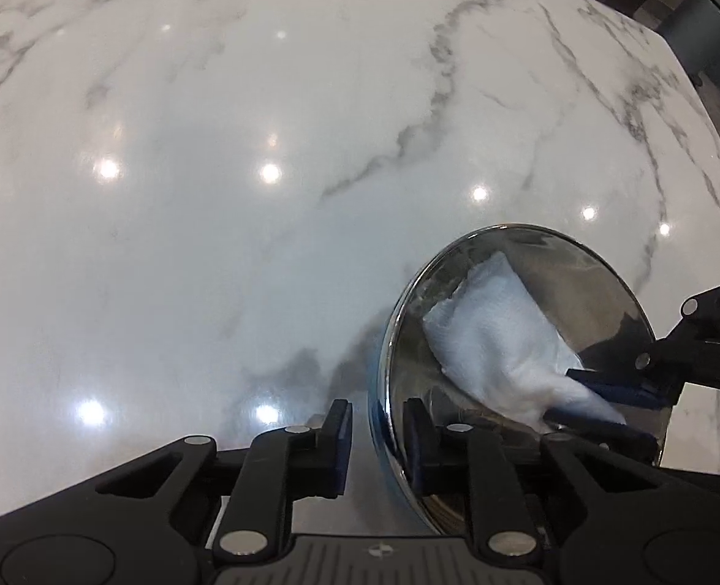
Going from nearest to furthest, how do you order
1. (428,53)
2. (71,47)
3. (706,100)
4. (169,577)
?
(169,577) < (71,47) < (428,53) < (706,100)

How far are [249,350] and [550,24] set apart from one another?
0.400m

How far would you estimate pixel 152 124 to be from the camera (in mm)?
213

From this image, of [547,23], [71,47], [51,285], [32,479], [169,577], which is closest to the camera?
[169,577]

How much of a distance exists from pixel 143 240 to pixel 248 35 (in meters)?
0.153

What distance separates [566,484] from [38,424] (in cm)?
19.4

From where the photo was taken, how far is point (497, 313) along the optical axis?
166 millimetres

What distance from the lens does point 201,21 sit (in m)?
0.246

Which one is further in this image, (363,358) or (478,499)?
(363,358)

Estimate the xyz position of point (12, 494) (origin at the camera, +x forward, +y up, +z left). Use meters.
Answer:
(0.139, -0.085, 0.151)

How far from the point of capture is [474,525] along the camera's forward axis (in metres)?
0.061

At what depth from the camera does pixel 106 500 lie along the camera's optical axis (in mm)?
63

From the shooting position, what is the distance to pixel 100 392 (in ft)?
0.548

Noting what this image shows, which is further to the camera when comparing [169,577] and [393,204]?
[393,204]

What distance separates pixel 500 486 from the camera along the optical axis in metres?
0.074

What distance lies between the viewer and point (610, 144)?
0.313m

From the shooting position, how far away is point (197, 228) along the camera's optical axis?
20.2 centimetres

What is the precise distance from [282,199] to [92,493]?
17.4 cm

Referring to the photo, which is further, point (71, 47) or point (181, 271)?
point (71, 47)

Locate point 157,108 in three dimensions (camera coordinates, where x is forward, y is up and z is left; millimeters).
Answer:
(218, 100, 111)

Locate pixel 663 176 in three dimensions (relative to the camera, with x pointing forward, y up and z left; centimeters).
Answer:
(32.4, 10.3, -26.2)

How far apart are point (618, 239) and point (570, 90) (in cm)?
13.9

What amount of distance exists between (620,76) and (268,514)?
473 millimetres
